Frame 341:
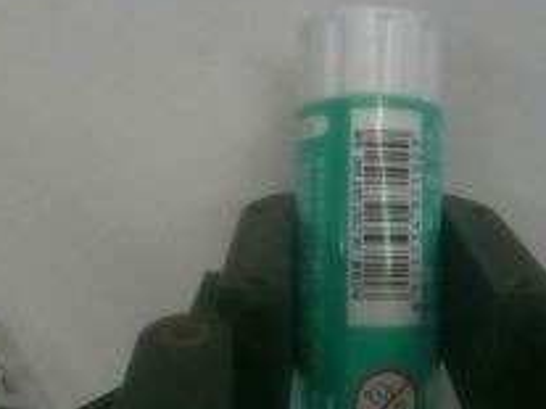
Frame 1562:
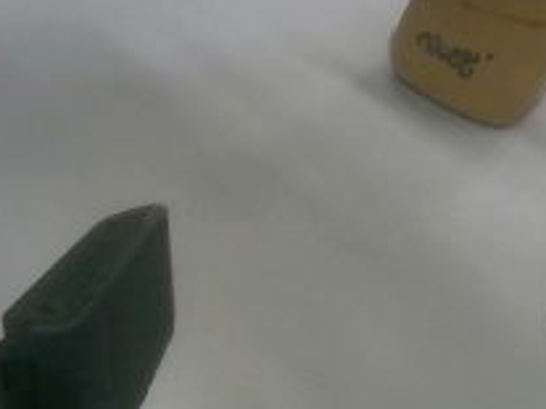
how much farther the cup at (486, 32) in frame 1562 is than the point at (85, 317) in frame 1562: 17 cm
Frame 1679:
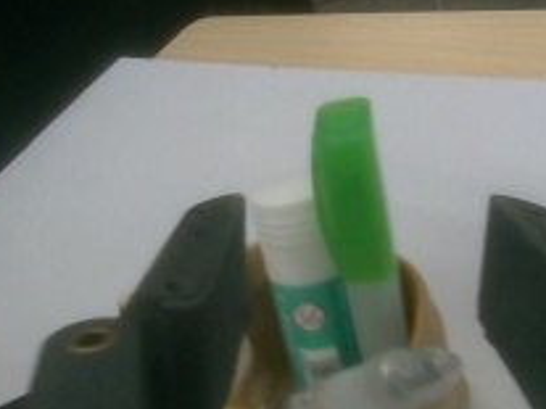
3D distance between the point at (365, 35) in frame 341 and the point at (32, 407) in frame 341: 10 cm
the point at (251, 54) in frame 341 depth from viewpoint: 12 cm
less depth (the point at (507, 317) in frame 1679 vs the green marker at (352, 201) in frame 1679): the point at (507, 317) in frame 1679
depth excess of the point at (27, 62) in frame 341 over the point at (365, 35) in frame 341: 5 cm
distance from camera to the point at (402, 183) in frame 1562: 25 cm
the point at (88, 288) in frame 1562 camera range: 7 cm
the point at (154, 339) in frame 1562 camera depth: 9 cm
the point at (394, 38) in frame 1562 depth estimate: 29 cm
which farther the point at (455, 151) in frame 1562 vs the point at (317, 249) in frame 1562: the point at (455, 151) in frame 1562
